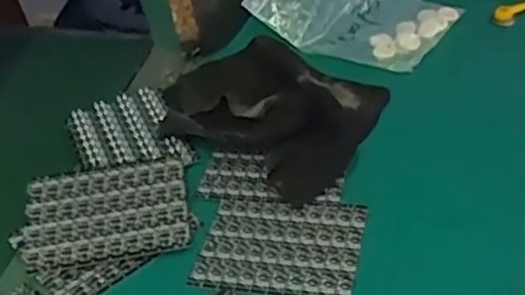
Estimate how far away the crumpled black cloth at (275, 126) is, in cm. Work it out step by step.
Opposite edges: (171, 83), (344, 175)
Physical size ≈ 15.9 cm
Size in pixels = √((344 - 171)² + (175 - 83)²) = 196 px
Focal length ≈ 680 px
Distance = focal length × physical size / size in pixels = 680 × 15.9 / 196 = 55.2 cm
